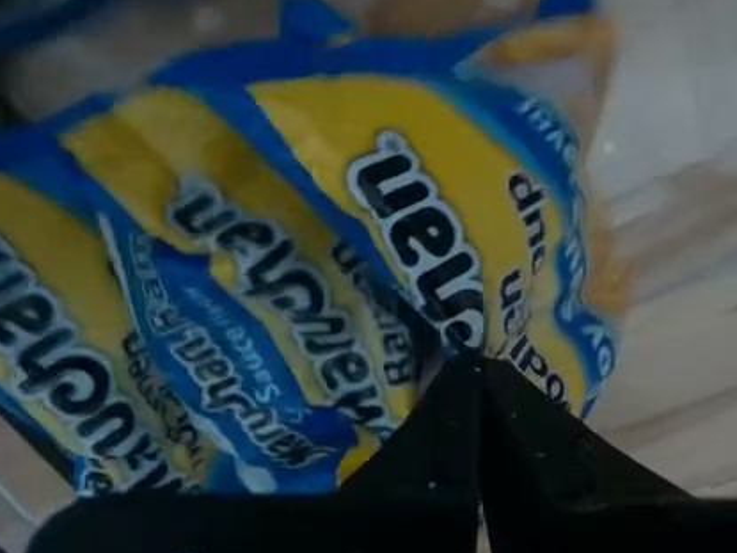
How far is point (359, 112) from where the picture was taken? 111 mm
Looking at this photo, would you say point (23, 75) is nearer to the camera than the blue-and-yellow packets at (304, 265)? Yes or no? no
What distance separates point (549, 139) from the camera? 116 mm
Please compare point (734, 150) and point (450, 264) and say which is nearer to the camera. point (450, 264)
Please tell me the depth of point (251, 326) as seen from the camera. 123 mm
